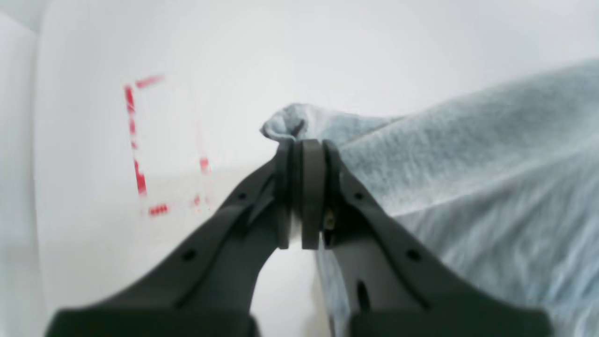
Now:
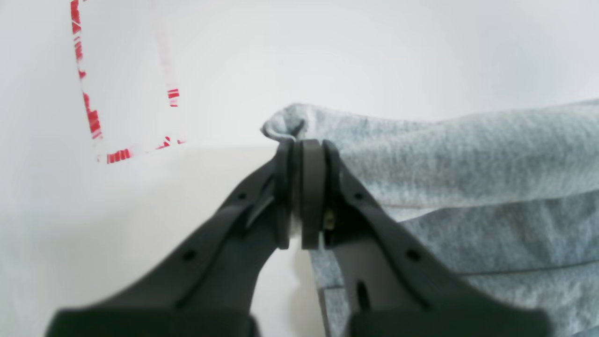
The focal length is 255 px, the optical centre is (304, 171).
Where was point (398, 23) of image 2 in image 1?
[377, 113]
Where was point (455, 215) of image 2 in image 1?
hidden
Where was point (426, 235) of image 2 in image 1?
hidden
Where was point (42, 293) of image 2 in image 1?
hidden
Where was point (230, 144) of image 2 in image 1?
hidden
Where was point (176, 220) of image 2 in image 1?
hidden
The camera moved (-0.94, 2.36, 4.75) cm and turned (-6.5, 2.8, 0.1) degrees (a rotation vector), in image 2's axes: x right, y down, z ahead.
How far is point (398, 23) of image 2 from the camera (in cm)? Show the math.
In image 1: (377, 113)
Lens distortion: small
Without the rotation = (377, 113) rotated by (6.5, -2.8, -0.1) degrees = (366, 82)
Shift in y = 82 - 23 = 59 px
Pixels from centre = 82 - 171 = -89 px
Depth = (focal length · move down - pixels from centre · move ahead) / shift = (255 · 2.36 - (-89) · 4.75) / 59 = (601.8 - (-422.75)) / 59 = 1024.55 / 59 = 17.4 cm
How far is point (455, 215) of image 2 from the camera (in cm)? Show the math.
In image 1: hidden, so can't triangulate
Depth by eye ≈ 15.2 cm
